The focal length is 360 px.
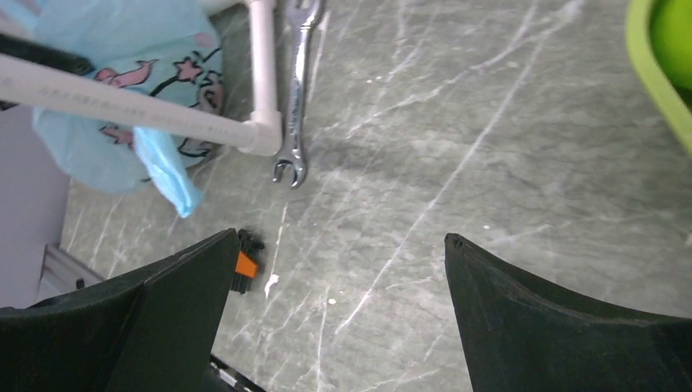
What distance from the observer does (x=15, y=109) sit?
1.918 feet

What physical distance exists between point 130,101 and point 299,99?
177 mm

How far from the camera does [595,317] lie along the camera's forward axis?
0.203 ft

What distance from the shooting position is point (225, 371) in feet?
1.43

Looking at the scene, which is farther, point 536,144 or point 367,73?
point 367,73

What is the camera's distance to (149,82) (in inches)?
14.01

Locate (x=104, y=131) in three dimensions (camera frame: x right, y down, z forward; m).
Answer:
(-0.278, -0.071, 0.392)

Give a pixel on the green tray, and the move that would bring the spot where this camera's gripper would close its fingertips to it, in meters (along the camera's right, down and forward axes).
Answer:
(653, 70), offset (0.164, -0.084, 0.035)

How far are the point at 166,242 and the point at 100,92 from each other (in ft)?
1.03

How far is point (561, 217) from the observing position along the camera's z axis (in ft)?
0.89

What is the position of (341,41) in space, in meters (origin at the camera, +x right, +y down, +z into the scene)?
(-0.012, -0.161, 0.372)

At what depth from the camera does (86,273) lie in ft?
1.98

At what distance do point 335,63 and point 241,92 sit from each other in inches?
5.40

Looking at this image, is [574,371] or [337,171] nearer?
[574,371]

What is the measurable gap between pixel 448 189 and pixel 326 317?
0.18 meters

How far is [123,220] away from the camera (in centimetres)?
55.7

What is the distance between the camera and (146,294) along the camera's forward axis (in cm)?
8.5

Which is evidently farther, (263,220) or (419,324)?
(263,220)
